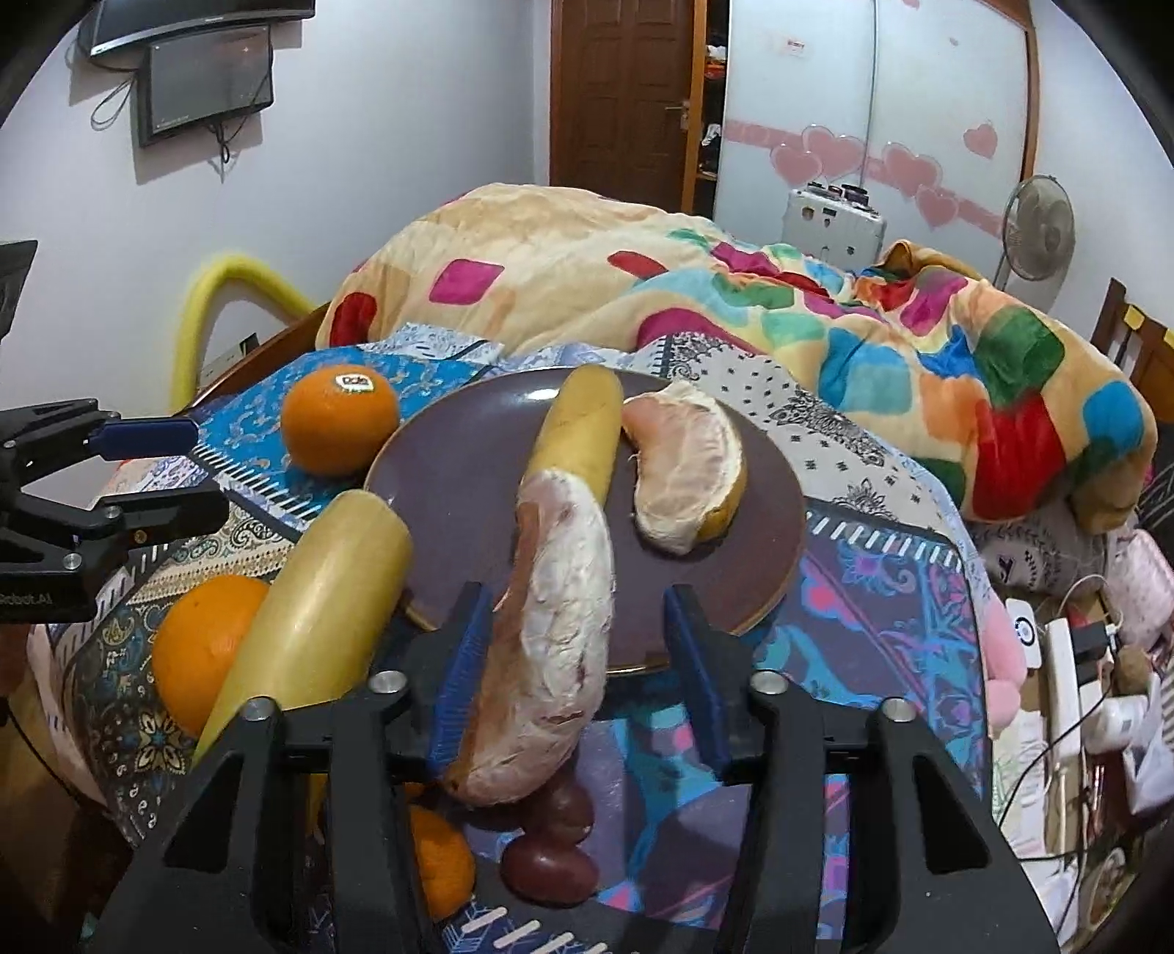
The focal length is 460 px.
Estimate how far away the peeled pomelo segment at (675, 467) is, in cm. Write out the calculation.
Actual span: about 4.8 cm
Edges: (637, 473), (744, 459)
Span in the image = sqrt((744 - 637)^2 + (473 - 459)^2) = 108 px
Distance = focal length * actual span / span in the image = 460 * 4.8 / 108 = 20.4 cm
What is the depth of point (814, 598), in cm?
16.9
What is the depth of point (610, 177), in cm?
216.8
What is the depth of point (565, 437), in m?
0.18
